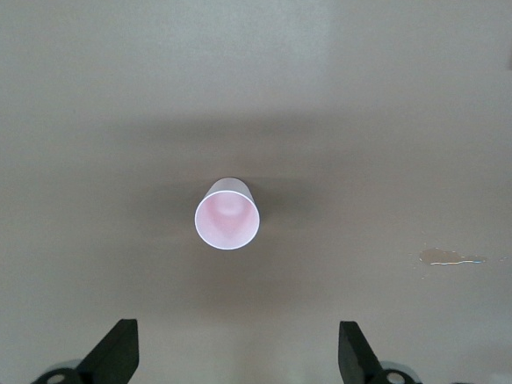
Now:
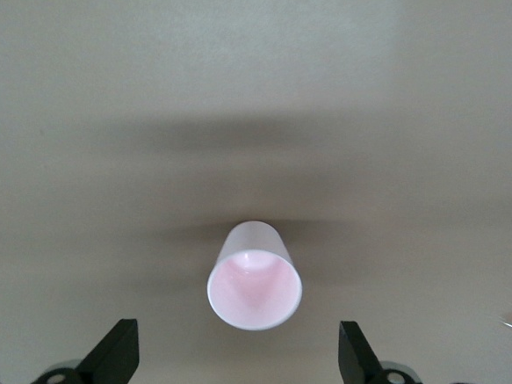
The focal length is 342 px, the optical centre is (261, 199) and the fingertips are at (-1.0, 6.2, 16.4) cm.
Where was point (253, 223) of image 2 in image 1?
[229, 179]
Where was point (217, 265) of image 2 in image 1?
[202, 204]
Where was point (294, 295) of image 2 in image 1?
[256, 227]
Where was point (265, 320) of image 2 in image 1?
[236, 244]
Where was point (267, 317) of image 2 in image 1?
[237, 242]
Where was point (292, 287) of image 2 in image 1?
[254, 221]
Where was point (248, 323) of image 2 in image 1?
[223, 246]
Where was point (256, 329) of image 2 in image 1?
[229, 249]
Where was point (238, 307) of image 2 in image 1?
[217, 235]
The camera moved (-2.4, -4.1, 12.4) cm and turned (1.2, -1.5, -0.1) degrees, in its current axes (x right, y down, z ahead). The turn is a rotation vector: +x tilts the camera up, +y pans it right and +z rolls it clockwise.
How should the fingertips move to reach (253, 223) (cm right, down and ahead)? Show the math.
Same point in image 1: (229, 179)
Lens distortion: small
Without the rotation = (229, 179) rotated by (-1.2, 1.5, 0.1) degrees = (238, 186)
Shift in y = 186 − 223 = -37 px
Pixels from centre = 186 − 199 = -13 px
Depth = (focal length × move down − pixels from centre × move ahead) ÷ shift = (342 × (-4.1) − (-13) × 12.4) ÷ (-37) = (-1402.2 − (-161.2)) ÷ (-37) = -1241 ÷ (-37) = 33.5 cm
Right of the camera = (x − centre x) × depth ÷ focal length = (253 − 261) × 33.5 ÷ 342 = -0.8 cm
Down from the camera = (y − centre y) × depth ÷ focal length = (223 − 199) × 33.5 ÷ 342 = 2.4 cm
Offset = (right, down, depth) − fingertips = (-0.8, 2.4, 33.5) − (-1.0, 6.2, 16.4) = (0.2, -3.8, 17.1) cm
Between the fingers? no
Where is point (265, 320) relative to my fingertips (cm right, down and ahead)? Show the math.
Same point in image 1: (236, 244)
Lens distortion: small
Without the rotation = (236, 244) rotated by (-1.2, 1.5, 0.1) degrees = (245, 251)
Shift in y = 251 − 320 = -69 px
Pixels from centre = 251 − 199 = 52 px
Depth = (focal length × move down − pixels from centre × move ahead) ÷ shift = (342 × (-4.1) − 52 × 12.4) ÷ (-69) = (-1402.2 − 644.8) ÷ (-69) = -2047 ÷ (-69) = 29.7 cm
Right of the camera = (x − centre x) × depth ÷ focal length = (265 − 261) × 29.7 ÷ 342 = 0.3 cm
Down from the camera = (y − centre y) × depth ÷ focal length = (320 − 199) × 29.7 ÷ 342 = 10.5 cm
Offset = (right, down, depth) − fingertips = (0.3, 10.5, 29.7) − (-1.0, 6.2, 16.4) = (1.3, 4.3, 13.3) cm
Between the fingers? no
